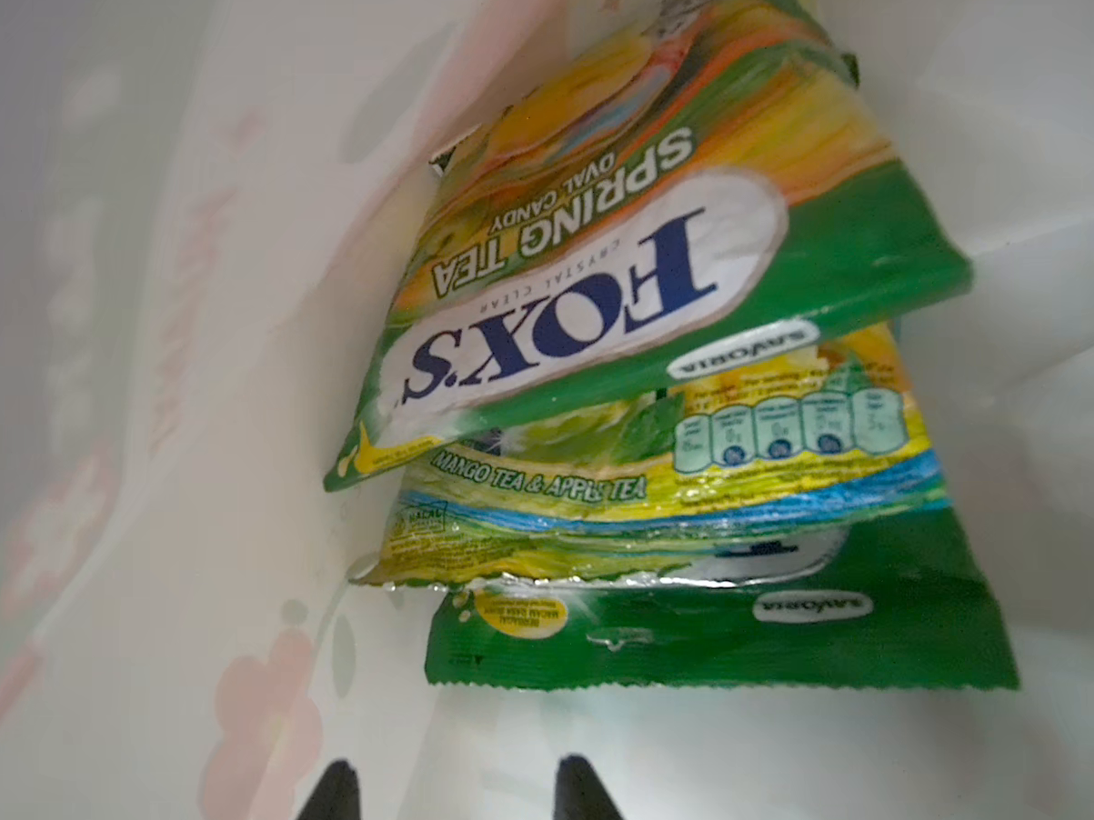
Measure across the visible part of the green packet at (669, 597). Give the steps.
Real size ≈ 13.6 cm
Endpoints: (445, 598), (993, 597)
Size in pixels = √((993 - 445)² + (598 - 597)²) = 548 px
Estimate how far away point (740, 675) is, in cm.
14.4
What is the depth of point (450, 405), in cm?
14.8
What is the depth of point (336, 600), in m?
0.17
